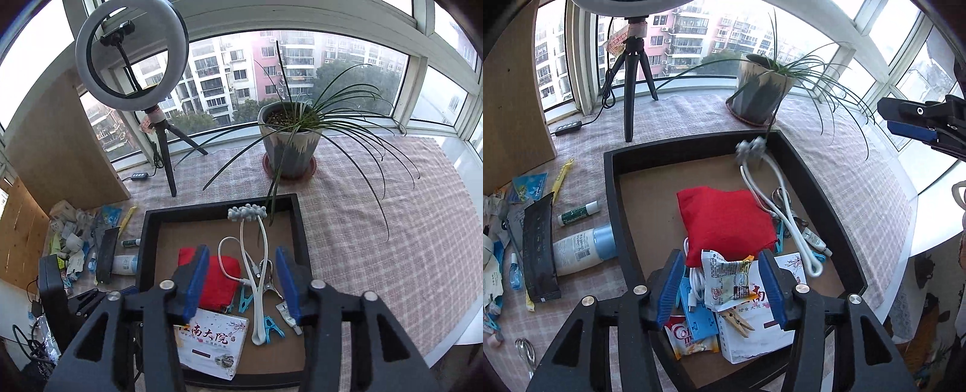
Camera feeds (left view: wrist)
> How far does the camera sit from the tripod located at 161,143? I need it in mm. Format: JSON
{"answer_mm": 371}
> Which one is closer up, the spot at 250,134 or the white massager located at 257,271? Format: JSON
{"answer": "white massager located at 257,271"}
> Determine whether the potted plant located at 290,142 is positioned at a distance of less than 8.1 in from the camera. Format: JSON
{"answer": false}
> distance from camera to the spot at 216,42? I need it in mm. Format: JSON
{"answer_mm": 311}
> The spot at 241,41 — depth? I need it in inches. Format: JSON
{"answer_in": 13}
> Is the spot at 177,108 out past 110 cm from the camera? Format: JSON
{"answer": false}
